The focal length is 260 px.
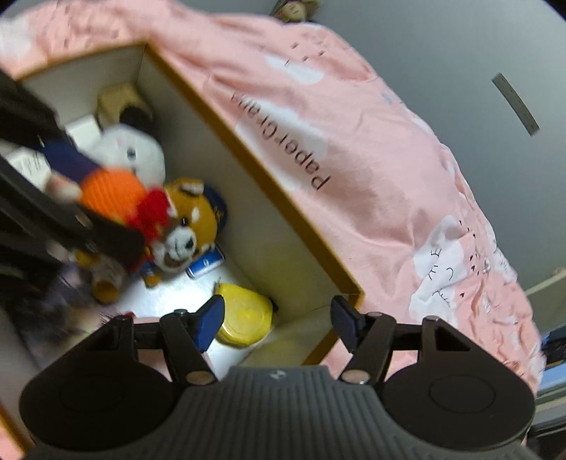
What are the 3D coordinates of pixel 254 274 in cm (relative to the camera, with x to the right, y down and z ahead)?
(-2.2, 3.3, 23.9)

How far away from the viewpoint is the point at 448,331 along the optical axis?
0.070m

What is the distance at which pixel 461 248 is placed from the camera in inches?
15.58

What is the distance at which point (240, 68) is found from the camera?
0.333 meters

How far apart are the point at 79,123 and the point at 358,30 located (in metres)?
1.837

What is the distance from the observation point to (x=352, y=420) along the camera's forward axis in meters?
0.039

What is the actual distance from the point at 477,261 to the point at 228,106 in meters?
0.547

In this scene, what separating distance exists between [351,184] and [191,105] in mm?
202

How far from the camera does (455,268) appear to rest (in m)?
0.389

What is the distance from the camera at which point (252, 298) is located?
0.230m

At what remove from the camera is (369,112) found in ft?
1.182

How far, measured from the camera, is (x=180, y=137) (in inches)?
8.23

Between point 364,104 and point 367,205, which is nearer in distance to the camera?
point 367,205

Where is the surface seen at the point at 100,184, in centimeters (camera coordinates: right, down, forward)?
(-9.3, -2.8, 11.4)

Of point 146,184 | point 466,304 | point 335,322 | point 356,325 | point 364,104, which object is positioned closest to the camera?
point 356,325

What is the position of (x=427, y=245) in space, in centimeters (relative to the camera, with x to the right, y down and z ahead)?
(22.2, 1.2, 34.9)

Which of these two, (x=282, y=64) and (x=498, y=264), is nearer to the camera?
(x=282, y=64)

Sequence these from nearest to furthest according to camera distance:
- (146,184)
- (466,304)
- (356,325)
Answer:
(356,325)
(146,184)
(466,304)

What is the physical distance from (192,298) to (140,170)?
0.383 feet

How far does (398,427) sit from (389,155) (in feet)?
1.124

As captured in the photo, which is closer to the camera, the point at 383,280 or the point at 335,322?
the point at 335,322

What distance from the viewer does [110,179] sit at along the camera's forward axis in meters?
0.117

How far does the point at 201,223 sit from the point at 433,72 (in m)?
1.737
